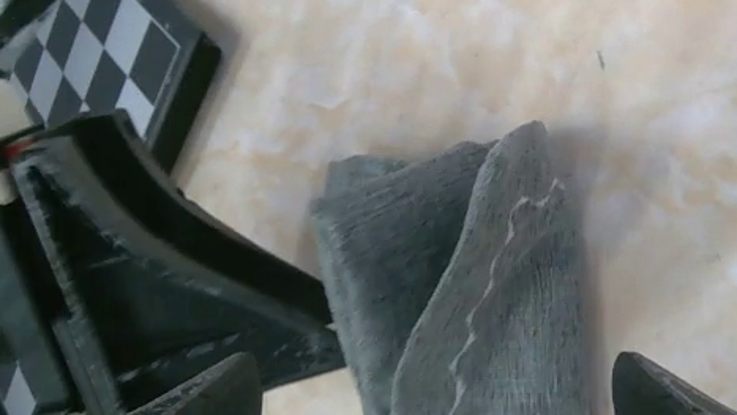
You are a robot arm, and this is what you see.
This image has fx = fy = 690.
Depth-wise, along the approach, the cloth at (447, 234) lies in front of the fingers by 7.2 cm.
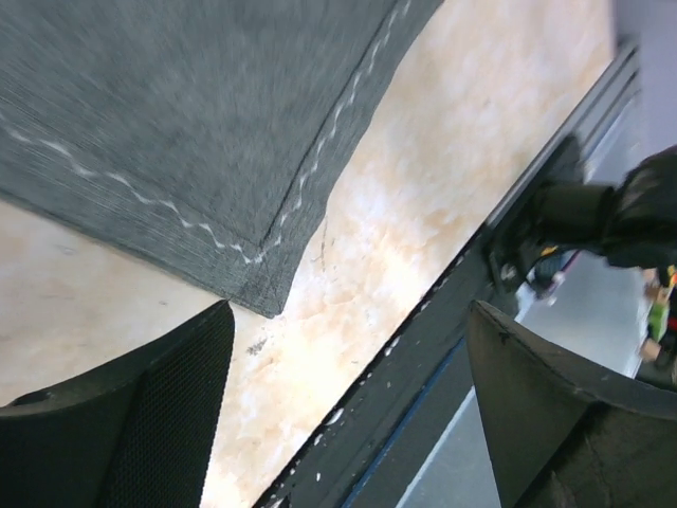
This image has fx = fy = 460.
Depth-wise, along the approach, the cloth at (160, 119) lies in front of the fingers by 8.6 cm.
